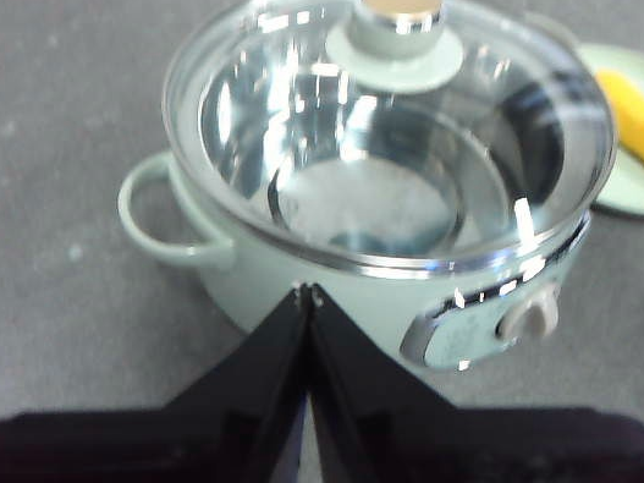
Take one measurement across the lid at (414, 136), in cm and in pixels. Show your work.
Physical span ≈ 22.9 cm
Edge pixels: (179, 54), (590, 199)
Span in the image = sqrt((590 - 179)^2 + (199 - 54)^2) = 436 px
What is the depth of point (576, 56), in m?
0.323
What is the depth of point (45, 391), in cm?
34.1
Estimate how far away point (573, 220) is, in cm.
25.3
